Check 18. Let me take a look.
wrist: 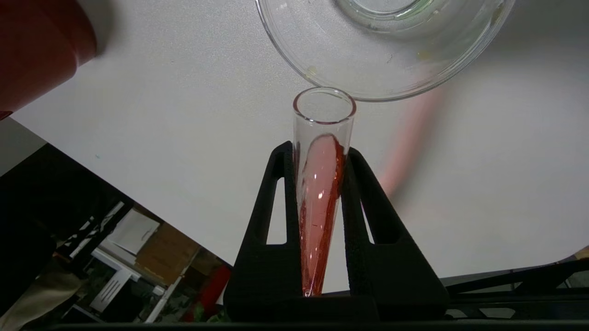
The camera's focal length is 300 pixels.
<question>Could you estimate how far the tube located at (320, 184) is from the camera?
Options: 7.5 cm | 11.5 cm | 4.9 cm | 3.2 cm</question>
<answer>11.5 cm</answer>
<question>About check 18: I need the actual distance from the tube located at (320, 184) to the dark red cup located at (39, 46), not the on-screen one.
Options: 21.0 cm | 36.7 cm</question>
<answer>21.0 cm</answer>
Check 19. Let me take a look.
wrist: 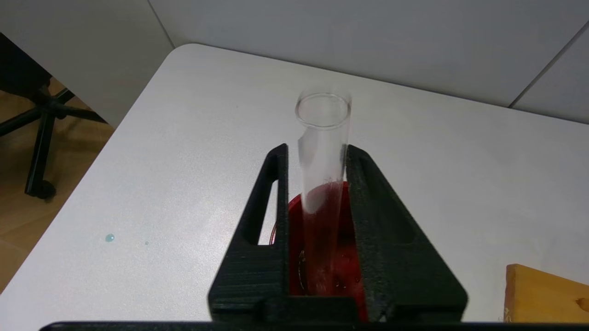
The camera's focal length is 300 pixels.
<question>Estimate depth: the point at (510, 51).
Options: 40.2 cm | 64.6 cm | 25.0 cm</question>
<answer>25.0 cm</answer>
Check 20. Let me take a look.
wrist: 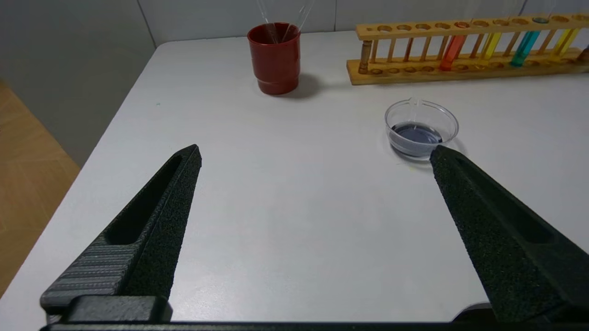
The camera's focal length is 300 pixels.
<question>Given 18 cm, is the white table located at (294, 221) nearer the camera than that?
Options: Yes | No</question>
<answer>No</answer>
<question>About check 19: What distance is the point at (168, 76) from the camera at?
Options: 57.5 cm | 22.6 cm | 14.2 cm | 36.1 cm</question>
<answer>36.1 cm</answer>
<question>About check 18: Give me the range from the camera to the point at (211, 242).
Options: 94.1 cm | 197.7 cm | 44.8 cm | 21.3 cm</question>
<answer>44.8 cm</answer>
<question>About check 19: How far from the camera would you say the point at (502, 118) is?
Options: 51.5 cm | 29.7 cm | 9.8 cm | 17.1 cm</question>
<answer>29.7 cm</answer>
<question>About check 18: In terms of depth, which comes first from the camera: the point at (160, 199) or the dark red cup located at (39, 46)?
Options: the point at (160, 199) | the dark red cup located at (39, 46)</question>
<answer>the dark red cup located at (39, 46)</answer>
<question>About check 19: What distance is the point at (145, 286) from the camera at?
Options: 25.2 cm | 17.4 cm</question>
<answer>25.2 cm</answer>
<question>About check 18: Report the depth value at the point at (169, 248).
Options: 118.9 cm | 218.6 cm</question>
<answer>218.6 cm</answer>
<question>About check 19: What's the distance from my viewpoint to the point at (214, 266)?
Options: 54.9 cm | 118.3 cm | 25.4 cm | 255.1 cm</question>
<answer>25.4 cm</answer>
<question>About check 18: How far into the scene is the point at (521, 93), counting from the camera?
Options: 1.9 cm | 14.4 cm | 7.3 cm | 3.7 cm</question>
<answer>14.4 cm</answer>
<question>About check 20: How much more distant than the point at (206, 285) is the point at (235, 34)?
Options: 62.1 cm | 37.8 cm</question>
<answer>37.8 cm</answer>
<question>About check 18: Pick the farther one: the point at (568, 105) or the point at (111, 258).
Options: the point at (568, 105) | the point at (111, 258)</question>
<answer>the point at (111, 258)</answer>
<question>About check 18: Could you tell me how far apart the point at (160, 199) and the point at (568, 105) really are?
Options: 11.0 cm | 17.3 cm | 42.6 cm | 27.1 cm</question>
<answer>42.6 cm</answer>
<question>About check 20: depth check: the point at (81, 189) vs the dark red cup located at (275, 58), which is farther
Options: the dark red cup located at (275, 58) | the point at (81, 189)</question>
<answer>the dark red cup located at (275, 58)</answer>
